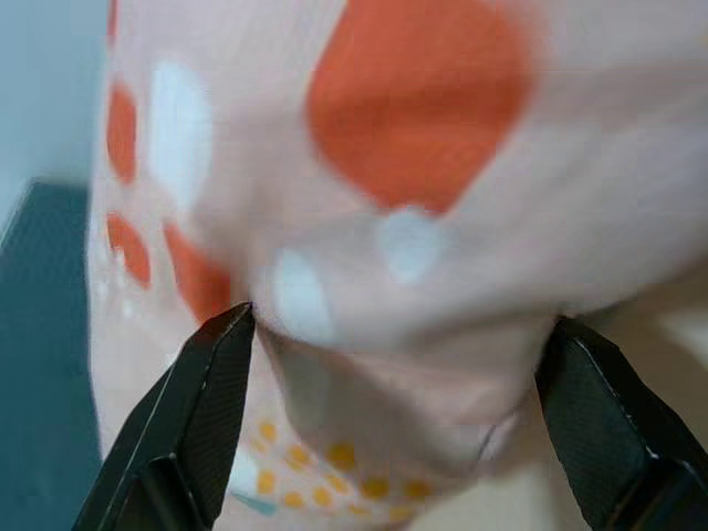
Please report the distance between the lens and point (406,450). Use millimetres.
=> It's roughly 112 millimetres from the lens.
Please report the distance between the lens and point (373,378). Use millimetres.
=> Somewhere near 99 millimetres.
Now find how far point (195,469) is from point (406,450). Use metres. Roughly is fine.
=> About 0.06 metres apart.
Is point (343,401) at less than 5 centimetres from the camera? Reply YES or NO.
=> NO
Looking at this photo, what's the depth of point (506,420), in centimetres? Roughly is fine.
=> About 10 centimetres from the camera.
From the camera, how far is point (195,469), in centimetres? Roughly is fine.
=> The depth is 7 centimetres.
